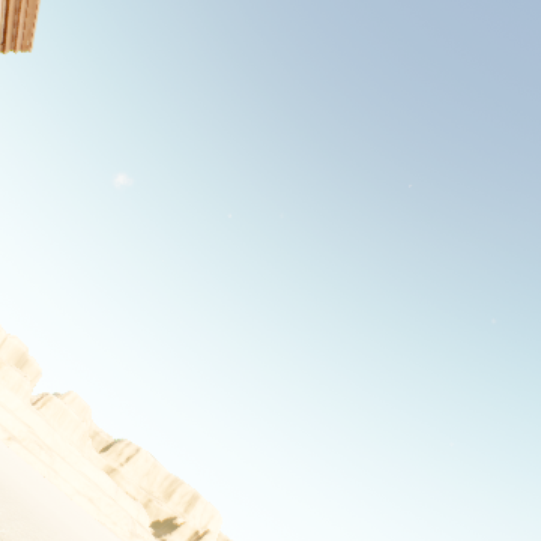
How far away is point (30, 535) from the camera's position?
1628cm

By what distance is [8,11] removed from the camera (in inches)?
270

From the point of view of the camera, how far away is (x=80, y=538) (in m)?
30.9

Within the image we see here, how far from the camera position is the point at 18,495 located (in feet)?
83.6

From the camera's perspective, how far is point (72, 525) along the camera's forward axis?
120 feet
